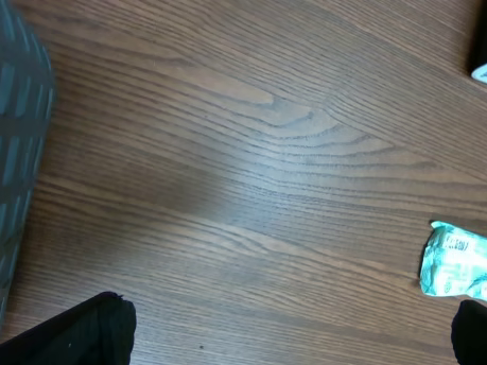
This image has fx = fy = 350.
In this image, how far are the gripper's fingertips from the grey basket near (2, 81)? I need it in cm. About 16.1 cm.
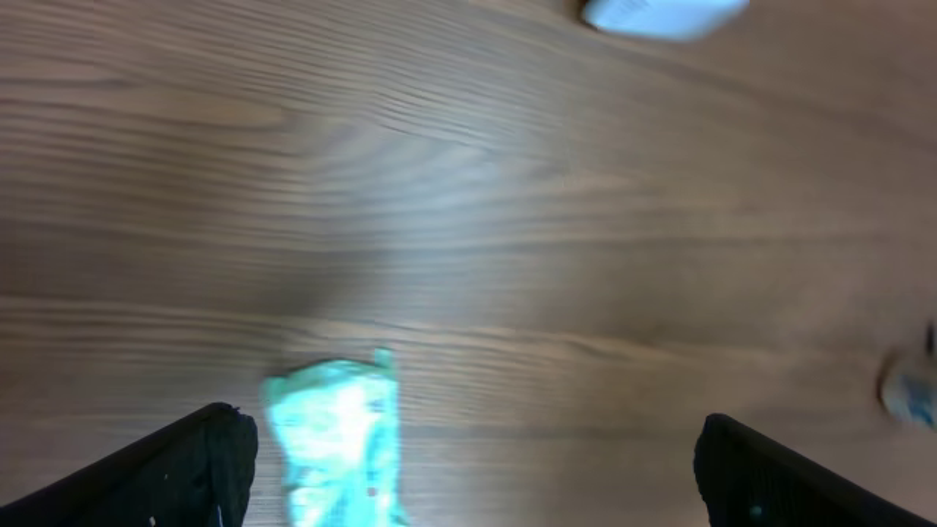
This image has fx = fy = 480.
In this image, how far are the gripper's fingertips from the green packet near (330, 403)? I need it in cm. About 21.2 cm.
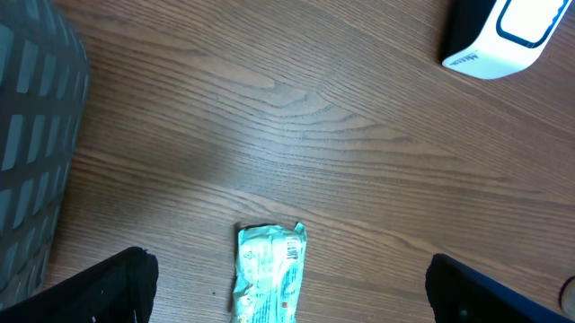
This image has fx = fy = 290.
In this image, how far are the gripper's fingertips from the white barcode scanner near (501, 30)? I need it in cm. About 34.7 cm.
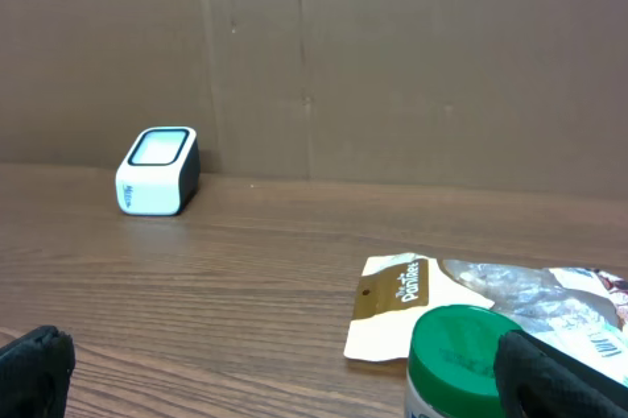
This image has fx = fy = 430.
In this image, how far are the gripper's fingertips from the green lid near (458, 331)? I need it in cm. About 17.3 cm.
